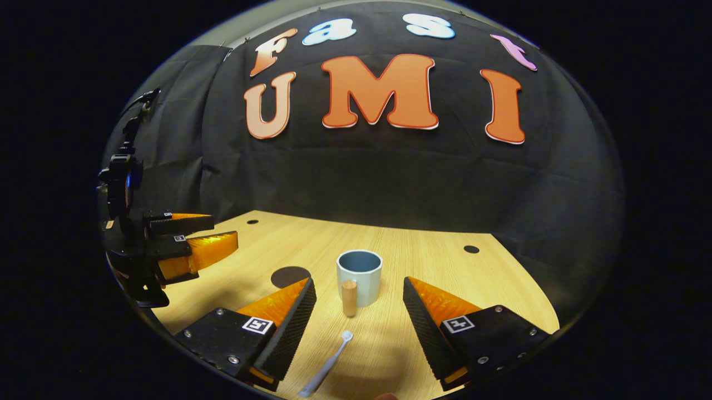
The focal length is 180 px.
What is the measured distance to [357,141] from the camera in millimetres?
571

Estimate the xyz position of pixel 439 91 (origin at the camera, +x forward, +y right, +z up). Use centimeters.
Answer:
(41.7, 26.3, 40.9)

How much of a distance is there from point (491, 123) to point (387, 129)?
14.34 inches

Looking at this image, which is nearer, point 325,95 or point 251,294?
point 251,294

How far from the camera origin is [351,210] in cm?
68.1

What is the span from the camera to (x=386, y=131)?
1.739 ft

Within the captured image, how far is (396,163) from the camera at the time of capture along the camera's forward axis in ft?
1.85

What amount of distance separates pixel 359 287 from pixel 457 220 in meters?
0.49

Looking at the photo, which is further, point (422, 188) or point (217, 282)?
point (422, 188)

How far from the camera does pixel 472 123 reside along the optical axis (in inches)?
16.80

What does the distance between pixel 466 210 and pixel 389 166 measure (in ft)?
1.08

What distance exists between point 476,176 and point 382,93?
1.445 ft

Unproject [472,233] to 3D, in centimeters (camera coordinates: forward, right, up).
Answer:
(57.9, 44.6, -12.5)

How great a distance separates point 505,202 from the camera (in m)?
0.49

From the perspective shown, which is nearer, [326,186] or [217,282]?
[217,282]

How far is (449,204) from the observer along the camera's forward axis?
0.57 metres

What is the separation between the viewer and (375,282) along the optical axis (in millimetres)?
276

